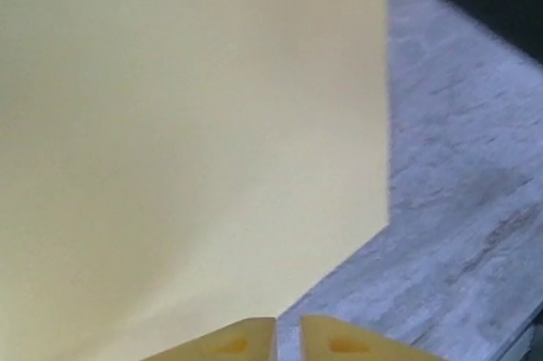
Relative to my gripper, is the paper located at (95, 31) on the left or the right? left
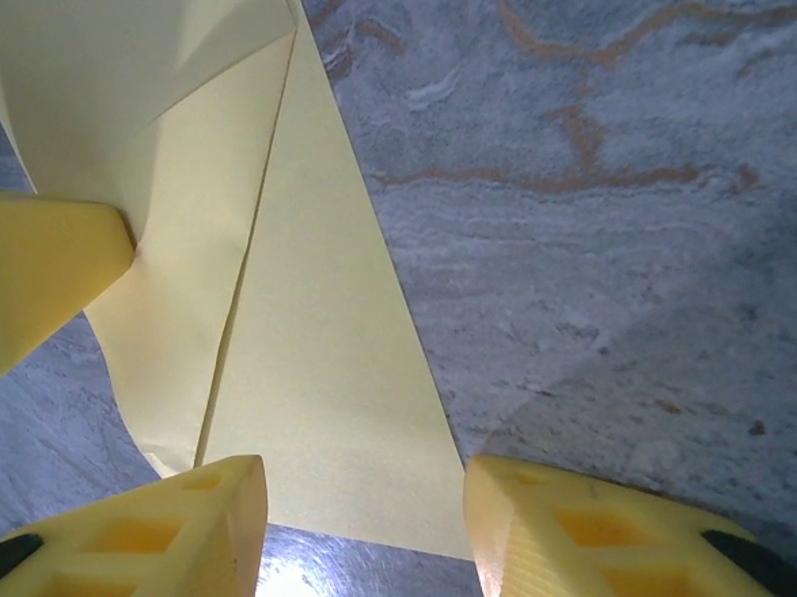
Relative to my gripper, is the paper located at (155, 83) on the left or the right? left
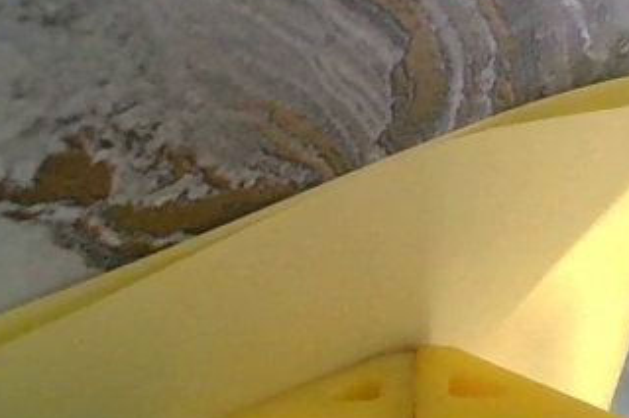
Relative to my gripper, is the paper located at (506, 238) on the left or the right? right
